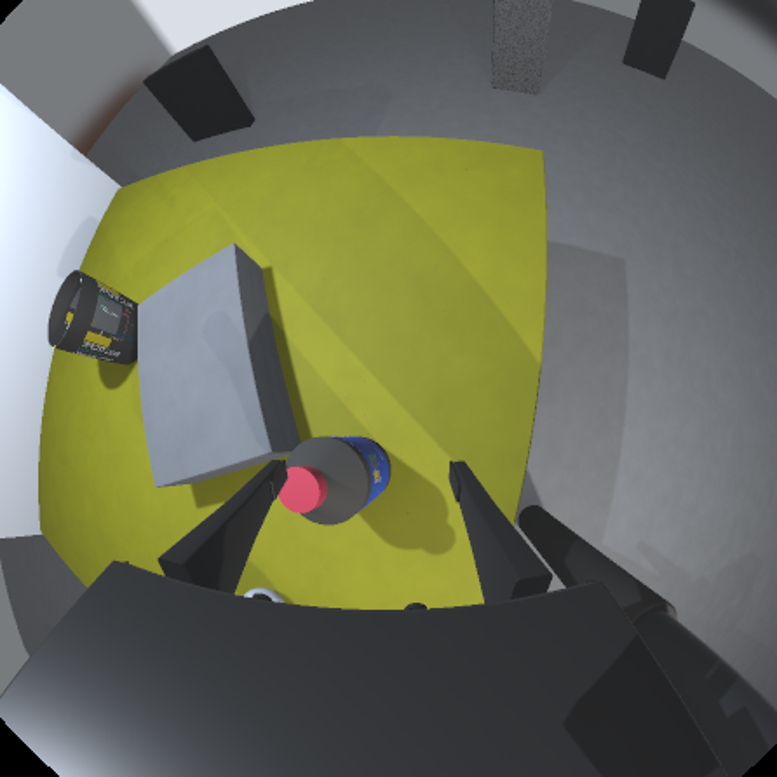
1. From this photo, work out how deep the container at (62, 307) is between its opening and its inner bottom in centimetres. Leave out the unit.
14.4
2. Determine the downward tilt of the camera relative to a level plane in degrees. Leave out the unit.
77
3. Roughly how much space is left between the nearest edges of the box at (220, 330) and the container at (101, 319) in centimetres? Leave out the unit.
4.7
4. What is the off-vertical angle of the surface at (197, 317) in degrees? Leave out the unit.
90
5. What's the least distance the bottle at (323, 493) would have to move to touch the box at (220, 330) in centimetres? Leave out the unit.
3.2
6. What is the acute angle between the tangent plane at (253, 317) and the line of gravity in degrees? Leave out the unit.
0
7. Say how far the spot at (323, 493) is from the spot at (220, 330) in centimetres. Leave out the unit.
22.0
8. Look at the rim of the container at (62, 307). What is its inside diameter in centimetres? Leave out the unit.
11.2
